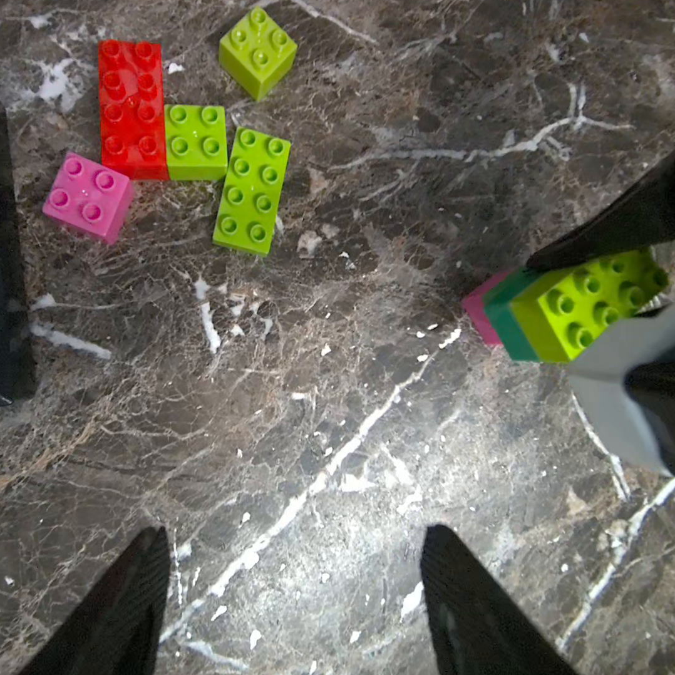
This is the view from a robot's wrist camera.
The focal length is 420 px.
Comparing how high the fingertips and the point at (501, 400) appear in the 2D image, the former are lower.
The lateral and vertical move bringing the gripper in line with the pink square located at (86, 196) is 10.0 cm to the left and 3.9 cm up.
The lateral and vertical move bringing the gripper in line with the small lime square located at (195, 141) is 4.9 cm to the left and 6.0 cm up.
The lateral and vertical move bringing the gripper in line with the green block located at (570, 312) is 12.3 cm to the right and 0.3 cm up.
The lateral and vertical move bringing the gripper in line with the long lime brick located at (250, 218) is 2.1 cm to the left and 2.3 cm up.
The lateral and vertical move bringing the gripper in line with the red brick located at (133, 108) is 8.0 cm to the left and 7.5 cm up.
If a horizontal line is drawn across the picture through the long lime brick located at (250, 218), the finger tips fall below it.
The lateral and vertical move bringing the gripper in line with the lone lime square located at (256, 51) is 1.7 cm to the left and 10.0 cm up.
